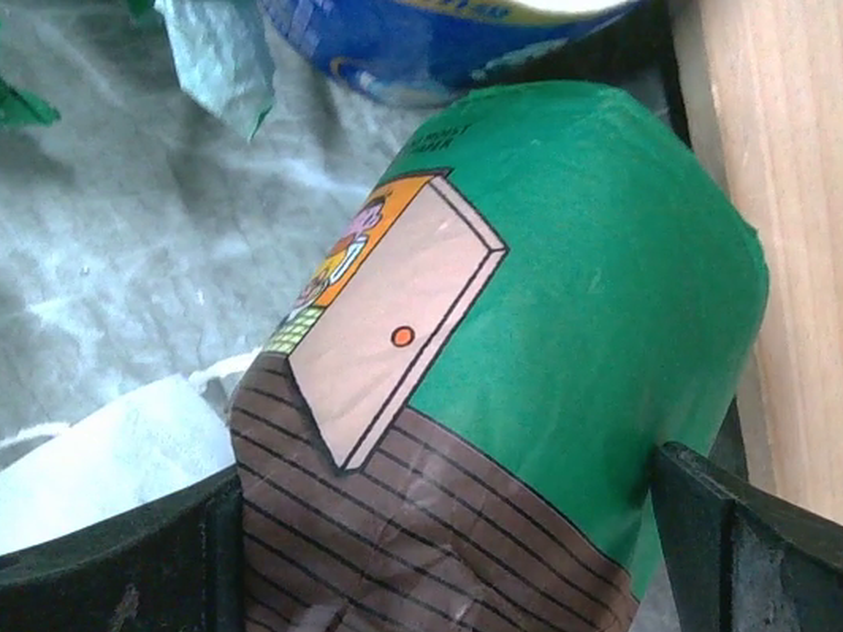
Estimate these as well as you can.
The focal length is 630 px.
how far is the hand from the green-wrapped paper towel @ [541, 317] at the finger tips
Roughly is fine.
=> Roughly 4 cm
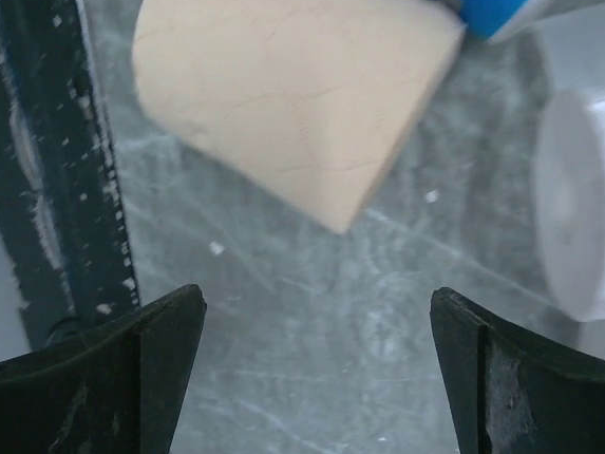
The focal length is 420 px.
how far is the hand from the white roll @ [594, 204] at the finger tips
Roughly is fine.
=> Roughly 11 cm
